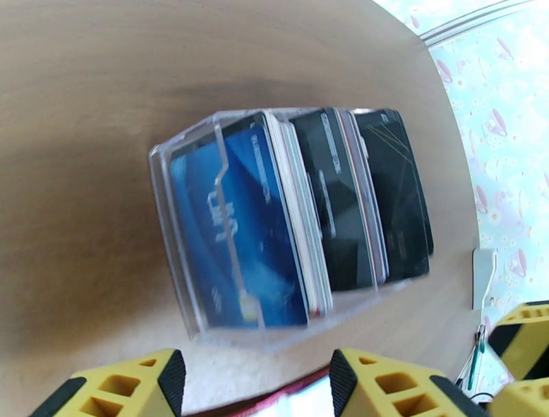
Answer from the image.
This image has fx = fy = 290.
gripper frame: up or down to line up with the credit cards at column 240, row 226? up
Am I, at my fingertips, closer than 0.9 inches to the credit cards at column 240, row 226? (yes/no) no
